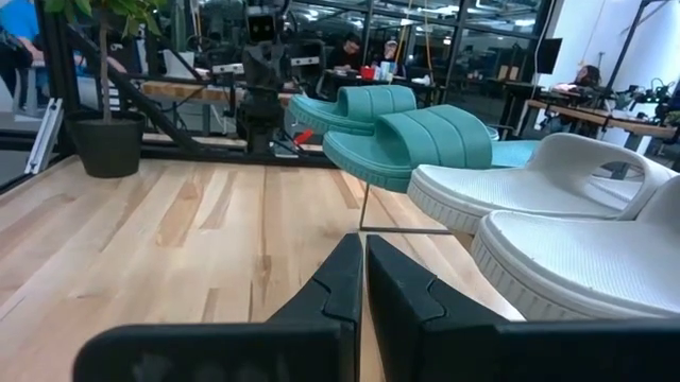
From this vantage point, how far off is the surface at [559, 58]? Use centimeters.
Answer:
around 408.8 centimeters
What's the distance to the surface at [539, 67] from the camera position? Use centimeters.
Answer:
around 392.0 centimeters
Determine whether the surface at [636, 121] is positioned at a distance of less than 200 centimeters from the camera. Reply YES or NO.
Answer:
NO
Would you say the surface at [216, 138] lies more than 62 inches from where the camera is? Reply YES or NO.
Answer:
NO
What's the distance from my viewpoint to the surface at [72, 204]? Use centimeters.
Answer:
around 50.2 centimeters
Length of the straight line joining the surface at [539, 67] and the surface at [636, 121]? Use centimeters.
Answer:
around 133.9 centimeters
